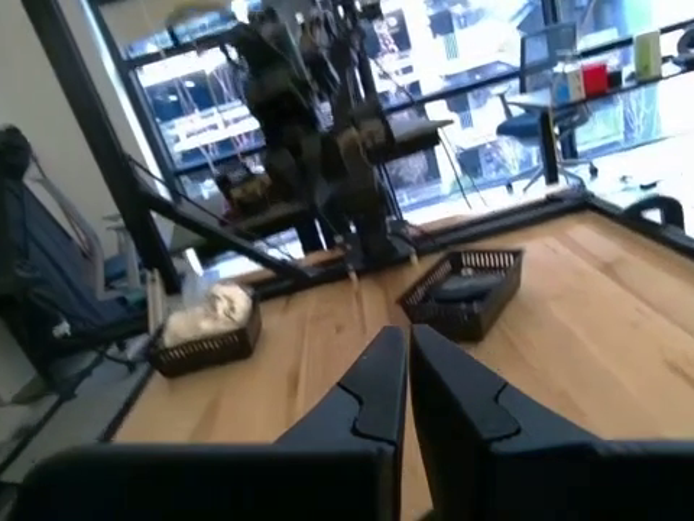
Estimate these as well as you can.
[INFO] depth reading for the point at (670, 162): 322.5 cm
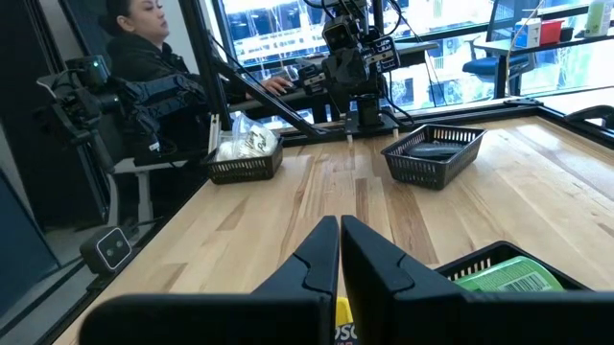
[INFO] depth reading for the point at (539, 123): 64.3 cm
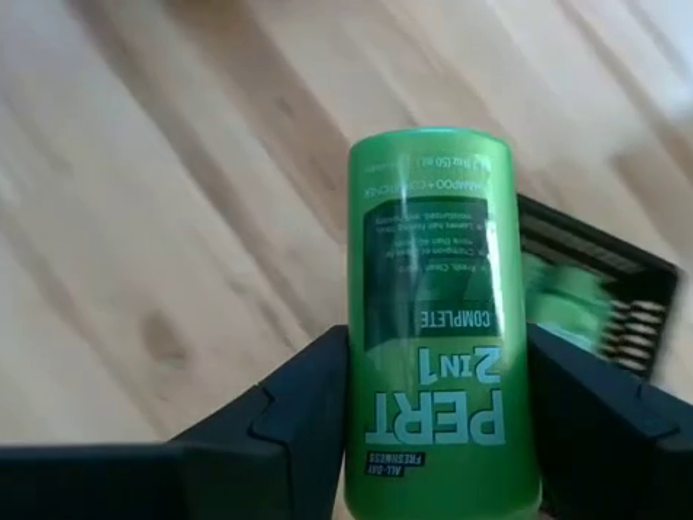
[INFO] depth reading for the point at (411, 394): 8.5 cm
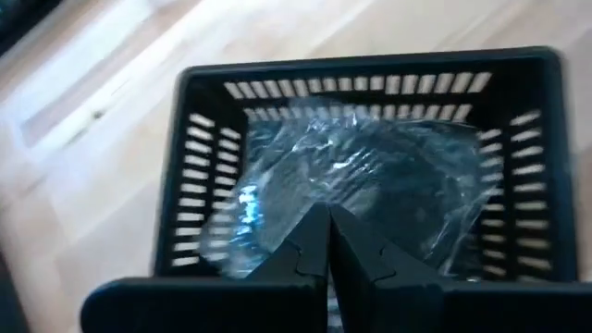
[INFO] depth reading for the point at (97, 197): 20.6 cm
